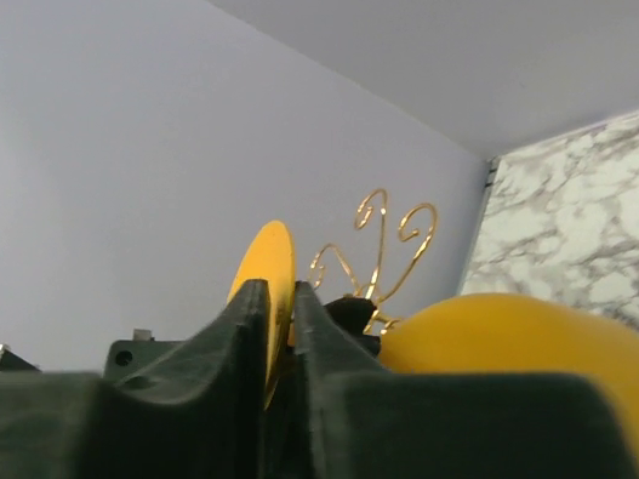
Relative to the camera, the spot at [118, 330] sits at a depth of 0.658 metres.
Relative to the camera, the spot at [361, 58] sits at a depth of 0.772 metres.
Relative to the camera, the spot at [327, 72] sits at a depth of 0.826 metres.
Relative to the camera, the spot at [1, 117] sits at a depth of 0.619 metres.
